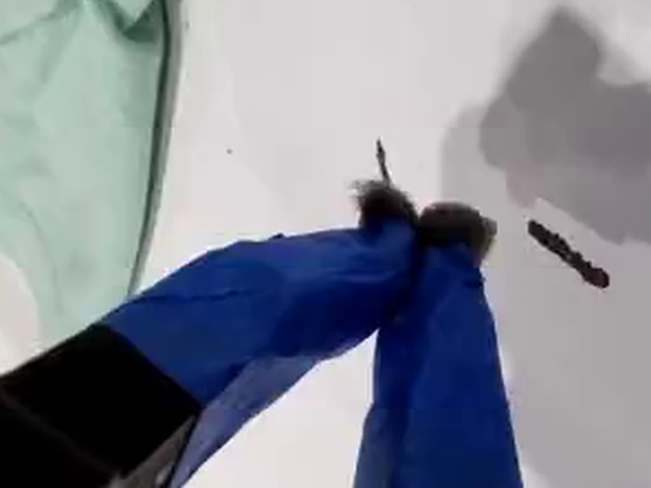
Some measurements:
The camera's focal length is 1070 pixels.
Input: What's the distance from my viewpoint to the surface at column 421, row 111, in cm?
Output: 20.2 cm
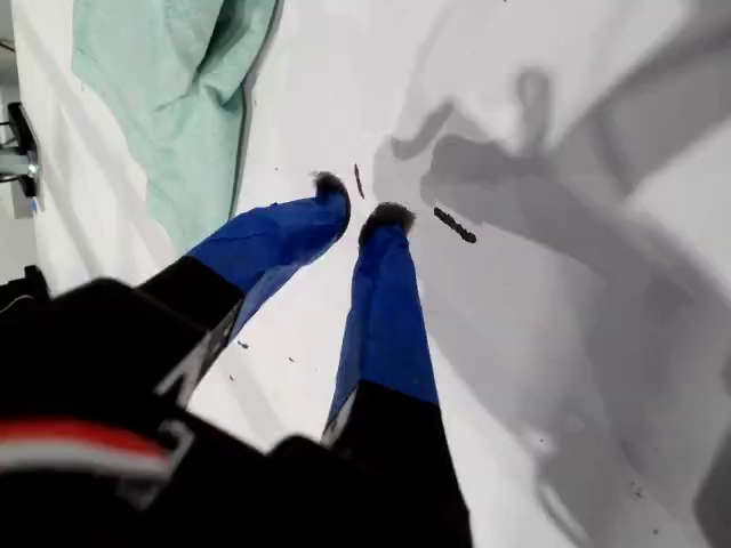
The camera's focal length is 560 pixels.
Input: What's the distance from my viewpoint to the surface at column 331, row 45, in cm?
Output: 20.1 cm
